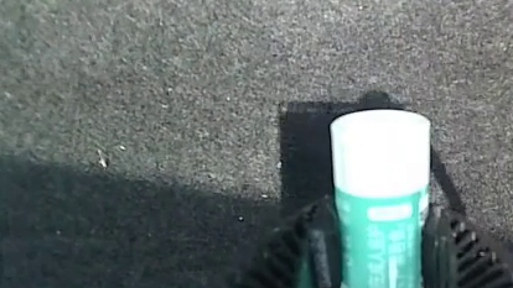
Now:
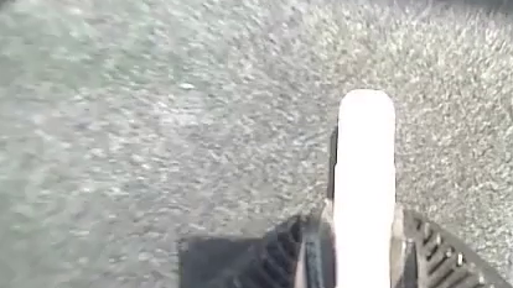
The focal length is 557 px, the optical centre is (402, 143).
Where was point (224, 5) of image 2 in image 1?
out of view
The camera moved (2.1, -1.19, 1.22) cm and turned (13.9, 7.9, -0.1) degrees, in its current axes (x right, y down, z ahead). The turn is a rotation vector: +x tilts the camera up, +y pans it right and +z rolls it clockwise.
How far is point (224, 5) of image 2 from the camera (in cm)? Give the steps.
Match in image 1: out of view, so can't triangulate
Depth by eye: about 13.7 cm
